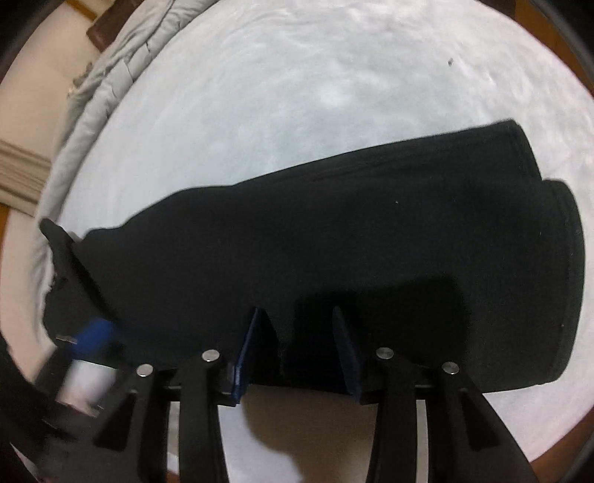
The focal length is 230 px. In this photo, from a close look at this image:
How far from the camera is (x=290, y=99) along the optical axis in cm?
16.1

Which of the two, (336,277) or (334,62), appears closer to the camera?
(336,277)

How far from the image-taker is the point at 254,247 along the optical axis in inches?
5.34

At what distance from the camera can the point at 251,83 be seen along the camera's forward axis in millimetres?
192

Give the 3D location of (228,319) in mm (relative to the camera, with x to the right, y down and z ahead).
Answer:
(-42, 41, 133)

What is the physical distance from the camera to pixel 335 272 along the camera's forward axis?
114 mm

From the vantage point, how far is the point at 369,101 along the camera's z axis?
0.132m

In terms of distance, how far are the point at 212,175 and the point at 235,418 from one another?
0.185m

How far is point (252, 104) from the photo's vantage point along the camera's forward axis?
18.0 centimetres

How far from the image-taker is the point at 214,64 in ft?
0.861

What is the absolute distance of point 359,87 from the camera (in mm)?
138

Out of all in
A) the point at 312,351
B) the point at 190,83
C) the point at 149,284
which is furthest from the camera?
the point at 190,83

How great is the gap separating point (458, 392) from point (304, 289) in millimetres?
87

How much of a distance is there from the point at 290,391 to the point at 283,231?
90 mm

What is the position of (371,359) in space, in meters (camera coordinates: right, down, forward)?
(0.026, 0.037, 0.071)

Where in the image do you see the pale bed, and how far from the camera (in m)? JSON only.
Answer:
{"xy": [297, 92], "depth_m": 0.160}

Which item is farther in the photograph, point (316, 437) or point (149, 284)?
point (149, 284)

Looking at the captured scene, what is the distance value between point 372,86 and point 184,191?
177 millimetres

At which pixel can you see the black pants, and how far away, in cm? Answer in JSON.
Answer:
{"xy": [334, 237], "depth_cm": 11.7}
